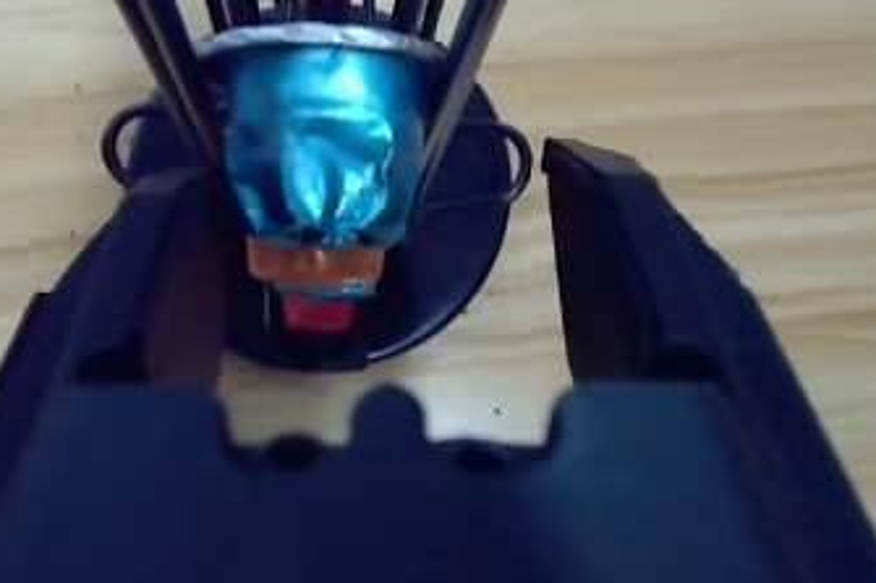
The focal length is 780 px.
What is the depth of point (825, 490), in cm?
6.9
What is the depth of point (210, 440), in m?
0.06
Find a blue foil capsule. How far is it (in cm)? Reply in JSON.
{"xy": [325, 150], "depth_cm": 10.0}
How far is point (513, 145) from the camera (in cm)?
23.3
